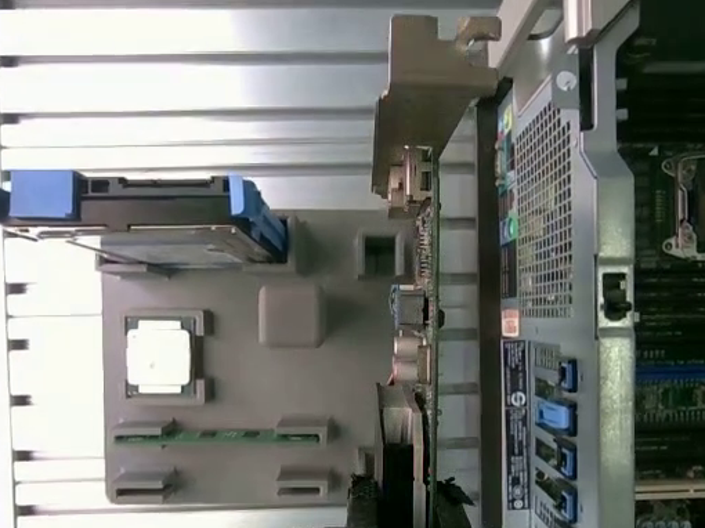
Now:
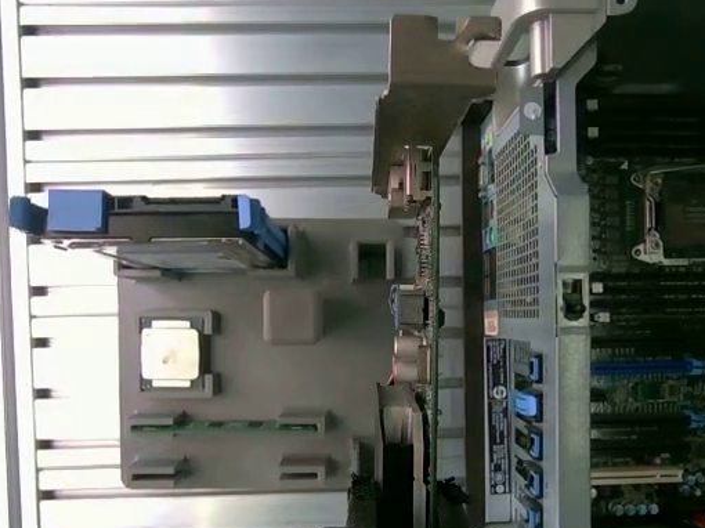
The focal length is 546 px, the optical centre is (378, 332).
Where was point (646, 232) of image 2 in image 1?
[678, 225]
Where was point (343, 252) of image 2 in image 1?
[348, 246]
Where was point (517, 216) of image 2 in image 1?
[543, 204]
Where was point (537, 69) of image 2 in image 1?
[572, 33]
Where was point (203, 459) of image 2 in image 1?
[195, 472]
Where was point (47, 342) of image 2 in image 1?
[25, 343]
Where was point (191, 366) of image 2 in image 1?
[181, 371]
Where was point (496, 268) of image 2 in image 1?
[517, 263]
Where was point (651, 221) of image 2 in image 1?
[684, 213]
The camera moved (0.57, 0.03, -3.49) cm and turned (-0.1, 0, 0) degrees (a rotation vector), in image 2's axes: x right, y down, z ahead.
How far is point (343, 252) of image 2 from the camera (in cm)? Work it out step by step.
In image 1: (348, 246)
Lens distortion: small
Corrected for the turn = (348, 246) rotated by (0.1, 0, 0) degrees = (348, 245)
Shift in y = 245 - 252 = -7 px, too small to triangulate
Depth by eye ≈ 42.4 cm
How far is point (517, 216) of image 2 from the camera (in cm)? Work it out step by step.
In image 1: (543, 204)
Lens distortion: small
Corrected for the turn = (543, 204) rotated by (0.1, 0, 0) degrees = (543, 203)
Shift in x = 543 - 517 = 26 px
Pixels from centre = 543 - 378 = 165 px
Depth = (focal length × move right - pixels from centre × move ahead) / shift = (546 × 0.57 - 165 × (-3.49)) / 26 = (311.22 - (-575.85)) / 26 = 887.07 / 26 = 34.1 cm
